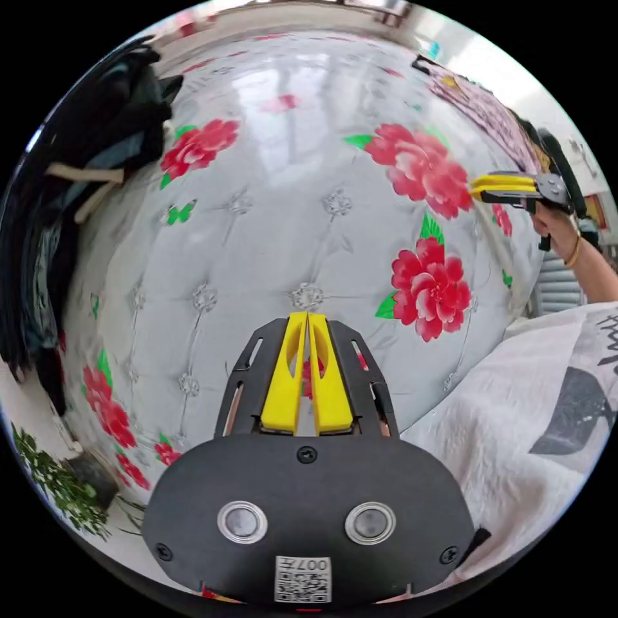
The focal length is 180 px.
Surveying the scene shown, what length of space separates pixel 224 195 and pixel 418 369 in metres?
0.369

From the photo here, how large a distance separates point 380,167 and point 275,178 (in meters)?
0.165

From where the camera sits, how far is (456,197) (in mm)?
218

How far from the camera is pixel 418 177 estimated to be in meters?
0.217

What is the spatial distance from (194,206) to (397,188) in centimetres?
30.8

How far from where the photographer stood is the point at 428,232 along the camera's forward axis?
8.61 inches

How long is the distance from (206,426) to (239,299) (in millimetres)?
200

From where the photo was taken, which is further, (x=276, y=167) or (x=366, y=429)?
(x=276, y=167)

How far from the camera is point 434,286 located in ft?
0.733

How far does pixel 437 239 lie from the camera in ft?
0.720

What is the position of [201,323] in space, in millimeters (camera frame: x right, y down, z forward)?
(-144, 12, 211)

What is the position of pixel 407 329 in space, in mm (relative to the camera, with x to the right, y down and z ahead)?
(129, 20, 222)

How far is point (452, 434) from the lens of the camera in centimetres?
20.5

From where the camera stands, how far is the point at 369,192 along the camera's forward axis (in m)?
0.216

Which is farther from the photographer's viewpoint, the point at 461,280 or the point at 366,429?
the point at 461,280

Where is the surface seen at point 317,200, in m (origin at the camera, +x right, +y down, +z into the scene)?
(0.008, -0.152, 0.215)

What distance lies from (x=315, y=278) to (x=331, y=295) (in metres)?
0.028

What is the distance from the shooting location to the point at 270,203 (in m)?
0.214

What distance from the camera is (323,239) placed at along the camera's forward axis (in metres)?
0.216

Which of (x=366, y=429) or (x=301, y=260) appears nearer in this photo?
(x=366, y=429)

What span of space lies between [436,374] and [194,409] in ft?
1.179
